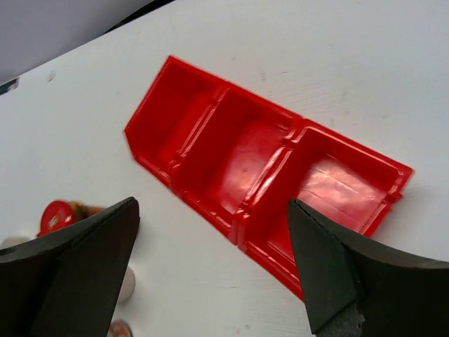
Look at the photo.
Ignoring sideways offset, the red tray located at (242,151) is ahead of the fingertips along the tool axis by 20.9 centimeters.
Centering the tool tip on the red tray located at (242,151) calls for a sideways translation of 3.2 centimeters right.
